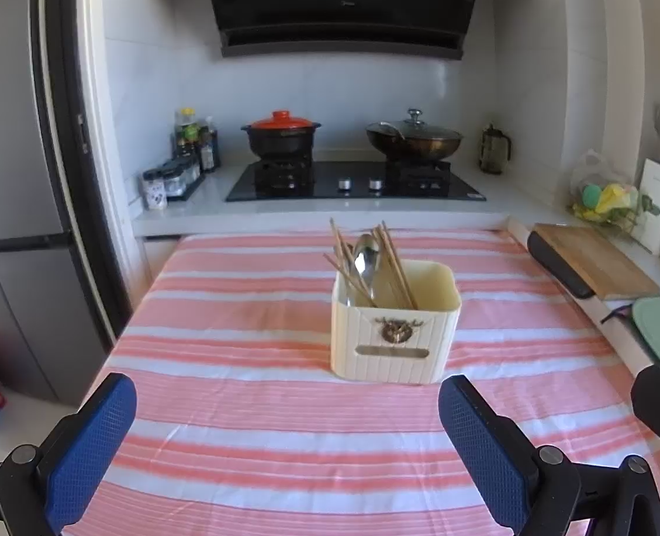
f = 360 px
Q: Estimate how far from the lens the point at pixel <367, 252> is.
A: About 51.1 cm
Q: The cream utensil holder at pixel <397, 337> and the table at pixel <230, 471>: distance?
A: About 25.5 cm
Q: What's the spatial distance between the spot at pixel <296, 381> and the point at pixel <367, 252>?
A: About 20.6 cm
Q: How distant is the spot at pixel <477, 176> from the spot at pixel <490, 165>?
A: About 13.2 cm
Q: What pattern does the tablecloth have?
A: Pink and white stripes
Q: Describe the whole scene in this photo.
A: This is a kitchen, with a cloth-covered table in the foreground and a cream container of chopsticks and spoons standing on it. Behind it, a counter holds a black stove with a pot and a pan under a dark range hood, with bottles and jars to the left. A grey fridge stands on the left side, and a wooden cutting board lies on the right.
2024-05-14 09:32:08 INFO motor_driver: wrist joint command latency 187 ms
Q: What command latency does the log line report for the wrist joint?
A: 187 ms
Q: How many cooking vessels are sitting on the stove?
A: Two
